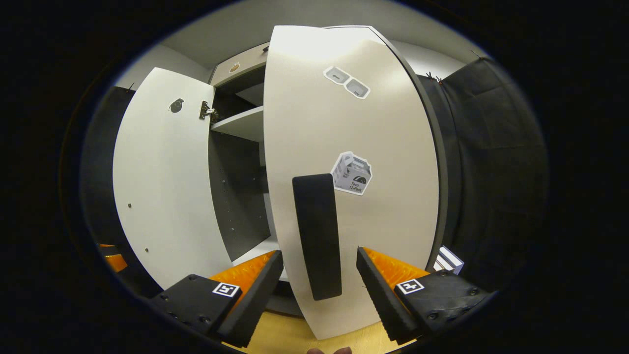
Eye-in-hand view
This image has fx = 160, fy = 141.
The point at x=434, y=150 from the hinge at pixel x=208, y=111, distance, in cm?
51.4cm

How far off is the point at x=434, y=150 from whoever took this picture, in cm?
18.4cm

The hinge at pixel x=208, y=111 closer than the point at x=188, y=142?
no

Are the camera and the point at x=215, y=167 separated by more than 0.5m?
no

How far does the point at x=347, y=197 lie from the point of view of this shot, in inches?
7.4in

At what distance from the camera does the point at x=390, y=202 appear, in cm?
18.9cm

